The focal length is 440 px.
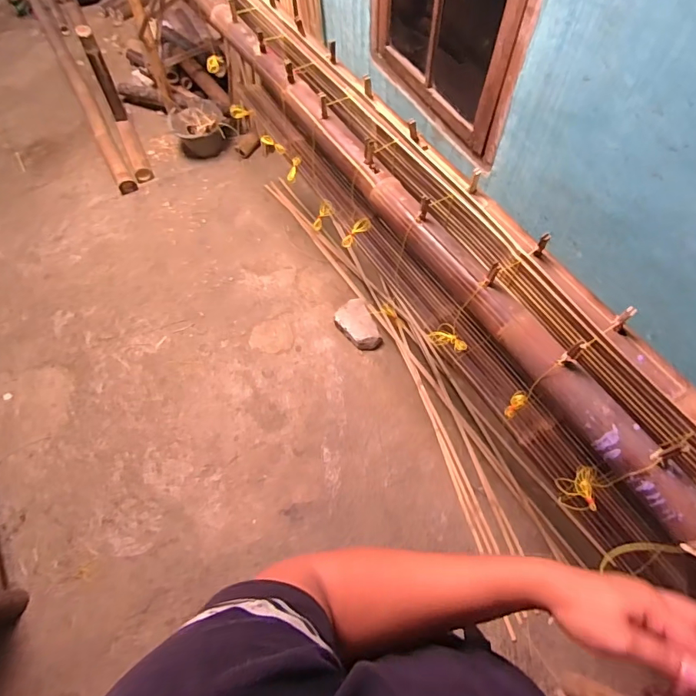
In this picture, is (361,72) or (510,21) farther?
(361,72)

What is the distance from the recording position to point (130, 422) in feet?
5.287

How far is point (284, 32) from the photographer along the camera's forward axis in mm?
1130

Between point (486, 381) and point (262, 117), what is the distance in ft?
3.656

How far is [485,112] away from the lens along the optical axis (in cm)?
115.9

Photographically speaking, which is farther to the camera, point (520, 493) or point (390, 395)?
point (390, 395)

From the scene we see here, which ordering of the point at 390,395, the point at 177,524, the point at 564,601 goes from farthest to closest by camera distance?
the point at 390,395
the point at 177,524
the point at 564,601

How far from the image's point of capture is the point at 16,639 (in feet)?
4.421

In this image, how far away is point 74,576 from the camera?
1.392 m

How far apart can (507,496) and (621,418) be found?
34.15 inches

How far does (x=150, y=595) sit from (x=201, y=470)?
1.220ft

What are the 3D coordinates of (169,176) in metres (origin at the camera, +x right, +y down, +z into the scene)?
(-0.874, -0.846, 2.165)

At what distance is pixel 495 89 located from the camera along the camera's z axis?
1.085 metres

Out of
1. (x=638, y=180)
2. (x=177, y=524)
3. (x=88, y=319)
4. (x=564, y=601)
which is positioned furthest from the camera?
(x=88, y=319)

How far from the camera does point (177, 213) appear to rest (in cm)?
206.6

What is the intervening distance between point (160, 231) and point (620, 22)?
1.844 metres

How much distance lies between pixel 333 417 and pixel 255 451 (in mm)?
291

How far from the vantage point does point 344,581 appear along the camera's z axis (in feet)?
1.411

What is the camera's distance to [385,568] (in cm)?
44.5

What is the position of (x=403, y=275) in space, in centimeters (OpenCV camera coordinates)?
(15.4, -20.1, 120.8)

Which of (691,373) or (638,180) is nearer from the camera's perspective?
(638,180)

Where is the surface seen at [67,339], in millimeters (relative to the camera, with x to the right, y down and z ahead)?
(-1086, -35, 1760)

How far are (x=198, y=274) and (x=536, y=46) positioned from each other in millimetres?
1481
